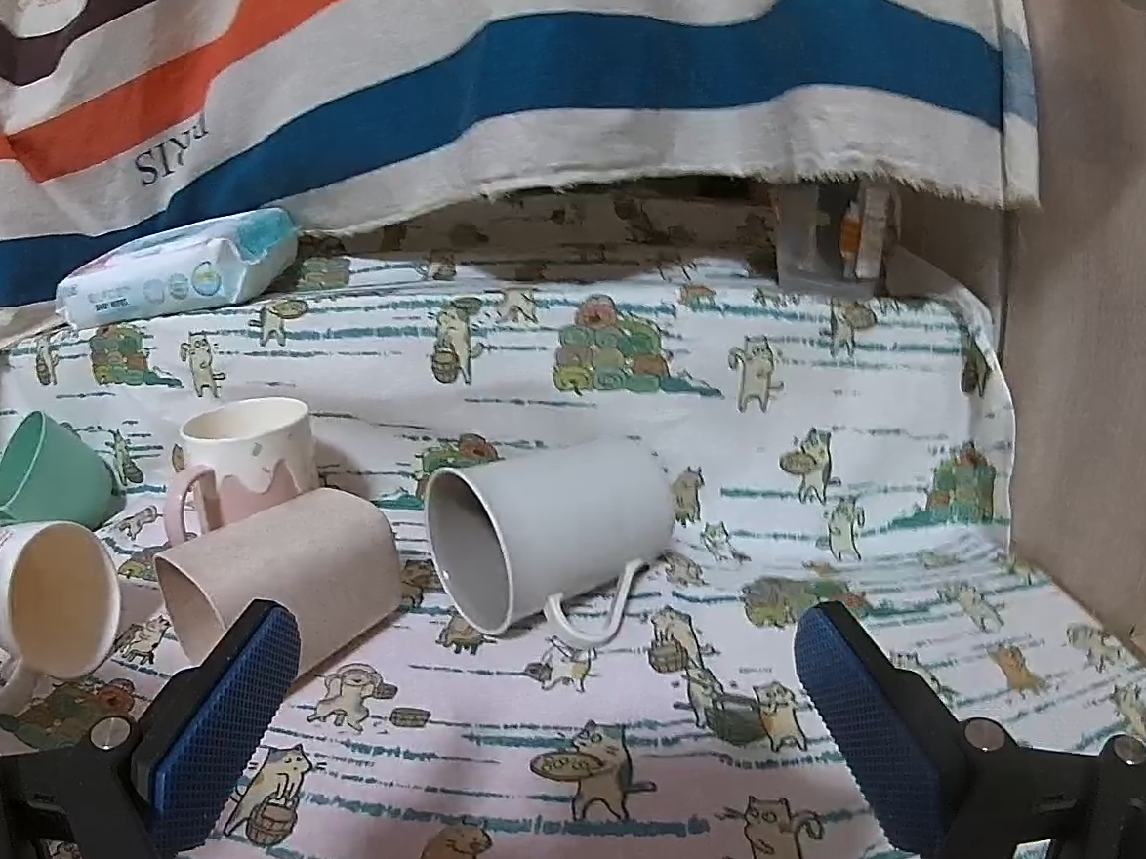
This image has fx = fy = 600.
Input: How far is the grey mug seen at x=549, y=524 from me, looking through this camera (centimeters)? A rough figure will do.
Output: 27 centimeters
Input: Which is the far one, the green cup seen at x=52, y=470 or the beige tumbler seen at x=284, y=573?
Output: The green cup
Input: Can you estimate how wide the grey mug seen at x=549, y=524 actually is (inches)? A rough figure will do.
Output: 5 inches
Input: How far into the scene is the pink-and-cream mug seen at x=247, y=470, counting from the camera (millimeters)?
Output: 296 millimeters
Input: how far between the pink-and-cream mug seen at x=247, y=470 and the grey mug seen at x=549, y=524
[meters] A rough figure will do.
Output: 0.17 meters
